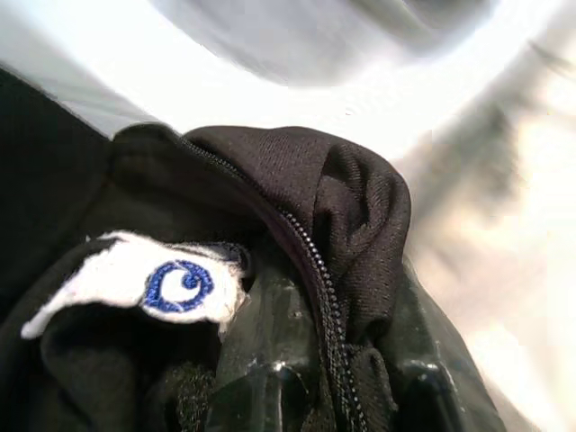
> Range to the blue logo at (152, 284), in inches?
About 3.0 in from the camera.
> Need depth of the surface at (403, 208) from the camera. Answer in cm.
Roughly 7.8 cm from the viewpoint.
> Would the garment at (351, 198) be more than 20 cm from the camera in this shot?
nope
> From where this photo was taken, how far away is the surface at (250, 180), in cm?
It's roughly 7.4 cm from the lens.
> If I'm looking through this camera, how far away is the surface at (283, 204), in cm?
Roughly 7.1 cm from the viewpoint.
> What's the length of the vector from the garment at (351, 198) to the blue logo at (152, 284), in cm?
About 4.5 cm, straight-line.
